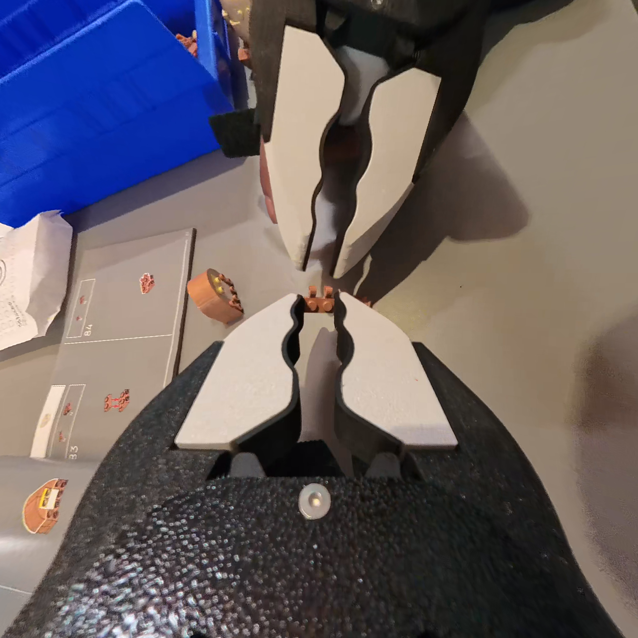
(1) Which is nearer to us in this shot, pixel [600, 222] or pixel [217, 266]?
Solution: That's pixel [600, 222].
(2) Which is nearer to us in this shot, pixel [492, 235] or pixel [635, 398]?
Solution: That's pixel [635, 398].
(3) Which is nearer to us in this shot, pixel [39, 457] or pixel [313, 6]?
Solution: That's pixel [313, 6].
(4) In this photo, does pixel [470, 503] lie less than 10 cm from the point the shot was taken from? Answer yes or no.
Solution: yes
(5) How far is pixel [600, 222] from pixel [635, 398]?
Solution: Close to 9.3 cm.
